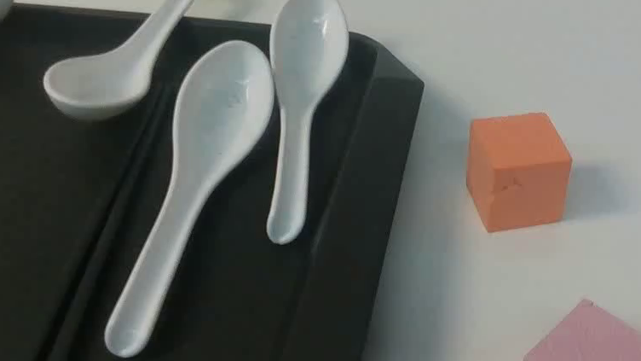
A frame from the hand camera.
At which pixel can you see an orange cube, and how far away, in mm? x=518, y=168, 289 mm
Locate the longest white spoon and estimate the distance from the camera (mm). x=200, y=153, 329 mm
Point x=244, y=272 is how far from the camera? Give it in mm. Answer in a sentence. In this image, the depth of point x=244, y=272 is roughly 291 mm.
